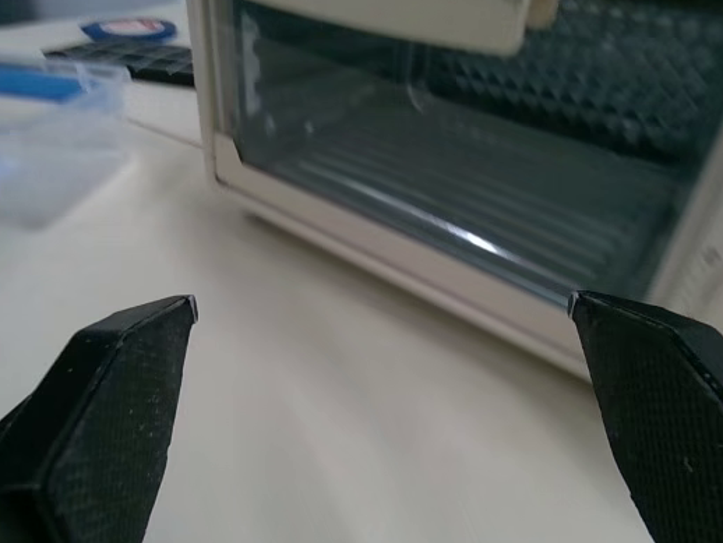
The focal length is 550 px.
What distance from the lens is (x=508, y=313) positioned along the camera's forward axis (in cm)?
25.3

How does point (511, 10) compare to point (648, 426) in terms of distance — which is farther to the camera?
point (511, 10)

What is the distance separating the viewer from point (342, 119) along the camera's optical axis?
39.2 centimetres

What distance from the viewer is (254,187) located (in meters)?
0.316

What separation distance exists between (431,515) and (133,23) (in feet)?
2.611

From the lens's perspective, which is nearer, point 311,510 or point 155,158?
point 311,510

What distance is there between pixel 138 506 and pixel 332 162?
1.009 feet

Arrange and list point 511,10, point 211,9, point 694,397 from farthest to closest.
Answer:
point 211,9, point 511,10, point 694,397

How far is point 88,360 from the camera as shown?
6.8cm

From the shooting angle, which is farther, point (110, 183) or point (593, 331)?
point (110, 183)

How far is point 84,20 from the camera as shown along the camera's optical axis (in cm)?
80.5

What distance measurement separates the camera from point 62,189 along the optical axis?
15.77 inches

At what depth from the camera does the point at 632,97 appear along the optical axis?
1.084ft

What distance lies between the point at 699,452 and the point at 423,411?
0.165m

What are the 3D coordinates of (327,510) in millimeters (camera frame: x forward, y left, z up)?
(188, 12, -82)

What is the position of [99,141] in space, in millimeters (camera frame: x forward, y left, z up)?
(427, 203, 101)

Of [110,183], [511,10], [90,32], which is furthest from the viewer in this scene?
[90,32]

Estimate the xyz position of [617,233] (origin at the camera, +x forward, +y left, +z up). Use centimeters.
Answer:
(28.2, -13.1, 1.9)

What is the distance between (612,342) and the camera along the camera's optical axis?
0.088 meters

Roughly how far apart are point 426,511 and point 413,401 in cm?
5.2

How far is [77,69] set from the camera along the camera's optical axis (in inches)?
15.63

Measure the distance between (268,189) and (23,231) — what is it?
0.556ft

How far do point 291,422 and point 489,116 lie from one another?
28.6cm
